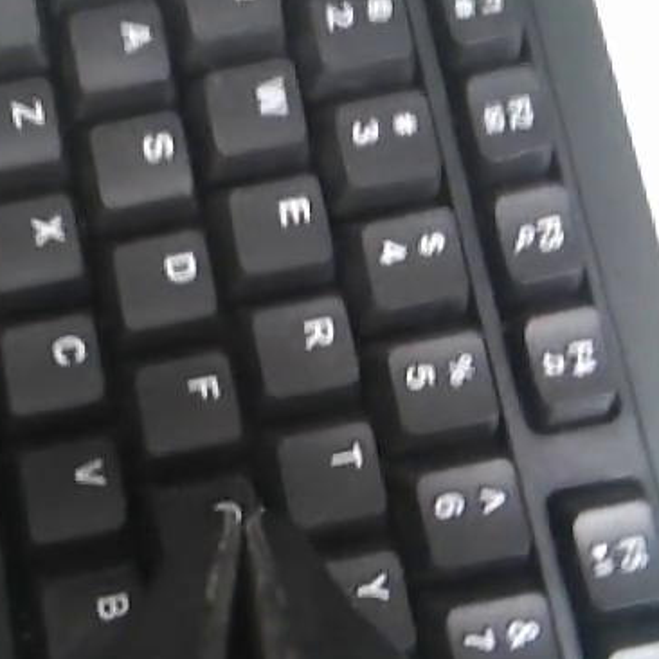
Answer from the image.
Tell me the horizontal and vertical moves to align the end effector with the keyboard located at (101, 243). Give it in centimeters. A rough figure will do. Don't use digits.
Left: two centimetres, up: four centimetres.
Distance from the jaw tips to the keyboard located at (101, 243) along the approach axis, in centimeters? A rough figure will do. Don't use digits.
Four centimetres.
